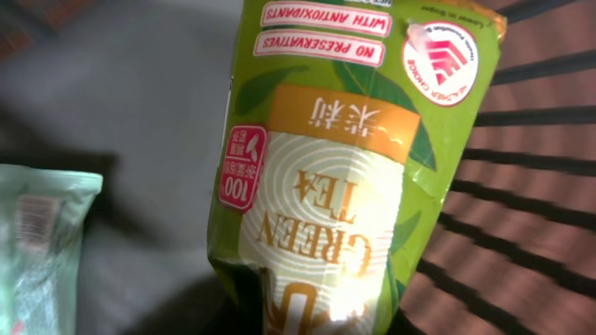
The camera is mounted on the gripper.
Looking at the spot at pixel (208, 288) and the spot at pixel (14, 70), the camera sits closer to the spot at pixel (14, 70).
The distance of the spot at pixel (14, 70) from the spot at pixel (208, 292) is about 6.2 inches.
When the spot at pixel (264, 156) and the spot at pixel (532, 284) are compared by camera distance, the farther is the spot at pixel (532, 284).
In camera coordinates, the spot at pixel (112, 182) has a depth of 6.6 inches.
Out of the spot at pixel (549, 296) and the spot at pixel (208, 292), the one further from the camera is the spot at pixel (208, 292).
